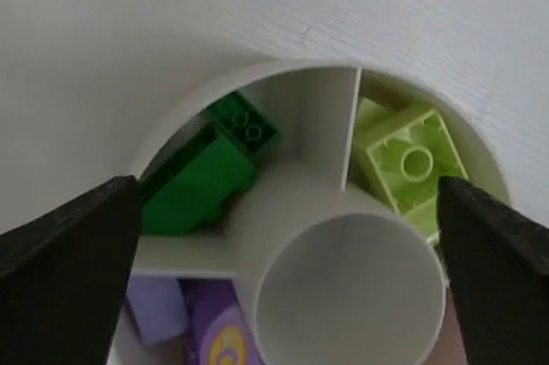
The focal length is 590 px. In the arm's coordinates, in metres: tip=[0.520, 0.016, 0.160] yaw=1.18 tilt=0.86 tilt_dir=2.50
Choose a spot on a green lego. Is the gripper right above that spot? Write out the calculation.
Green lego: pixel (187, 192)
Where the gripper would land: (237, 156)
Gap right in the picture ≈ -0.019 m
Gap up in the picture ≈ -0.012 m
Picture right, in the arm's axes = (cos(yaw), sin(yaw)) = (cos(1.18), sin(1.18)) = (0.381, 0.925)
Picture up, in the arm's axes = (-sin(yaw), cos(yaw)) = (-0.925, 0.381)
Move = gap right × picture right + gap up × picture up = -0.019 × (0.381, 0.925) + (-0.012) × (-0.925, 0.381) = (0.004, -0.022) m
Goal = tip + move = (0.520, 0.016) + (0.004, -0.022) = (0.524, -0.006) m
Distance to move = √(0.004² + (-0.022)²) = 0.022 m
Lined up (within 0.02 m)? 0.022 ≥ 0.02, so no
